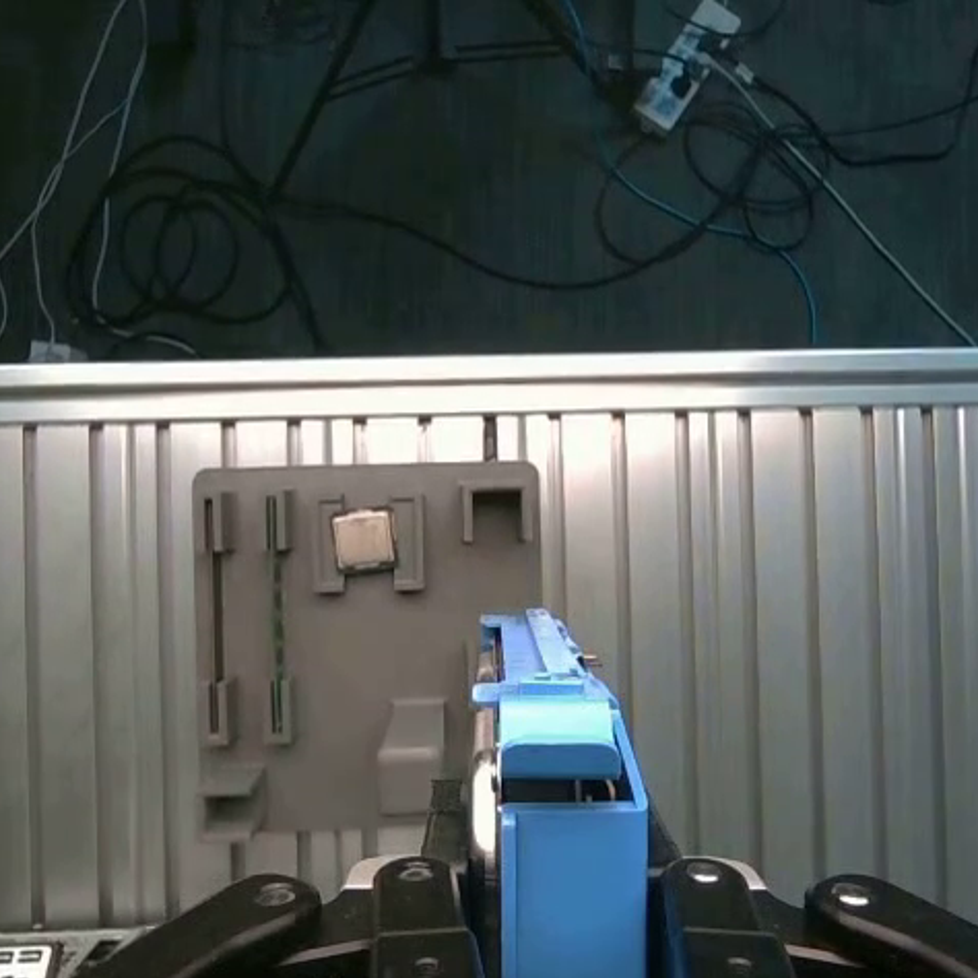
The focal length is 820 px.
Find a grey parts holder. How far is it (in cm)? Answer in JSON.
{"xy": [343, 578], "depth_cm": 48.2}
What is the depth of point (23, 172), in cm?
135.4
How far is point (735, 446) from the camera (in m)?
0.513
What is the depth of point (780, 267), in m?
1.410
